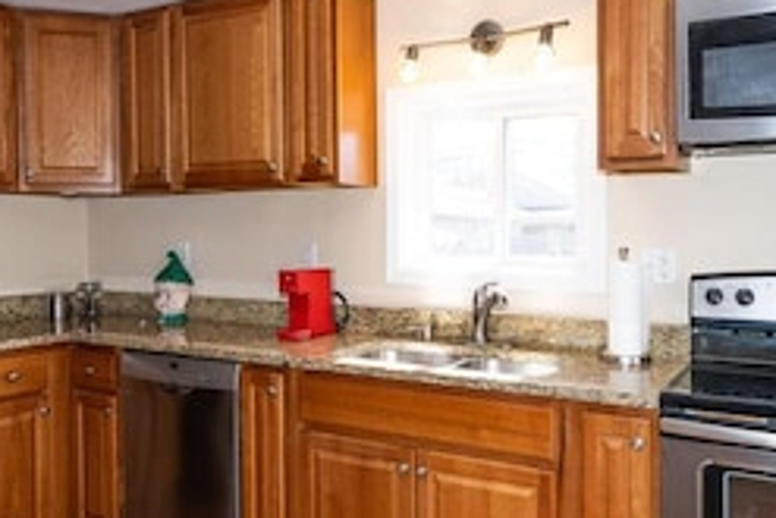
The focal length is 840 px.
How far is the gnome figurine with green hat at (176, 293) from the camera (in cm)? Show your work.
Endpoints: (172, 248), (174, 329)
Physical size ~ 36.2 cm
Size in pixels = sqrt((174 - 172)**2 + (329 - 248)**2) = 81 px
Distance from the camera = focal length * physical size / size in pixels = 840 * 36.2 / 81 = 375.4 cm
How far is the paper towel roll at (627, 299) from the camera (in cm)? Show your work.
Endpoints: (628, 248), (627, 365)
Physical size ~ 36.4 cm
Size in pixels = sqrt((628 - 627)**2 + (365 - 248)**2) = 117 px
Distance from the camera = focal length * physical size / size in pixels = 840 * 36.4 / 117 = 261.3 cm
